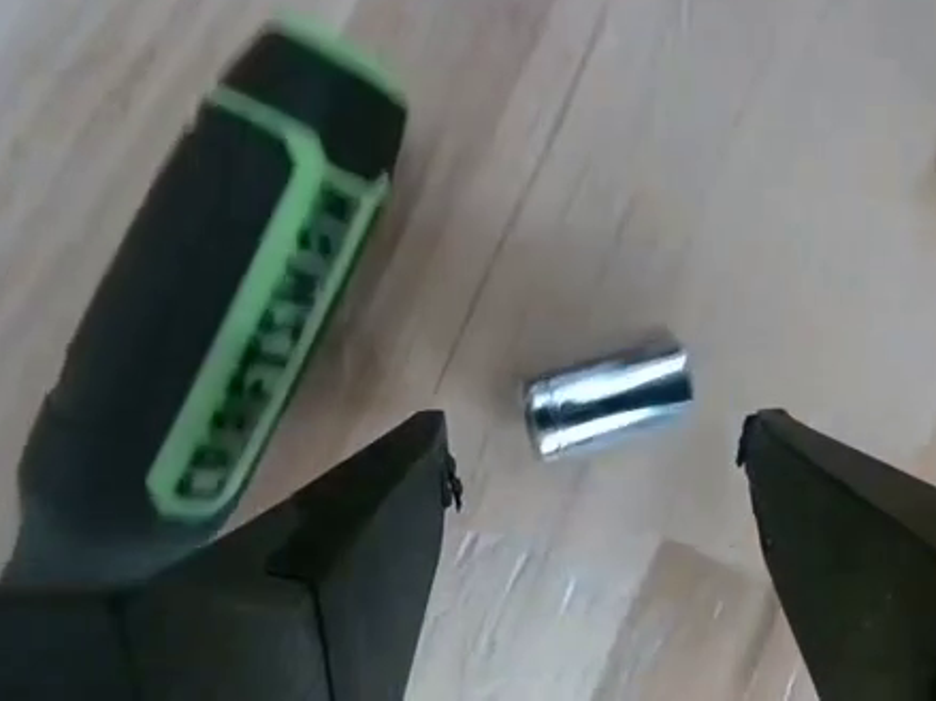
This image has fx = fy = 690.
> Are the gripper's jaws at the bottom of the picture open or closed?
Open
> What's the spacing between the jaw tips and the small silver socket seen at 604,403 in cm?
1.2 centimetres
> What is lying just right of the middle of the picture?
A small silver socket
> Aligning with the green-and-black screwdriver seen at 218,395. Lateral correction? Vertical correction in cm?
5.2 centimetres to the left and 1.4 centimetres up
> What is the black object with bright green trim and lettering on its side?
It is a hand tool with a chunky handle, which looks like a screwdriver.
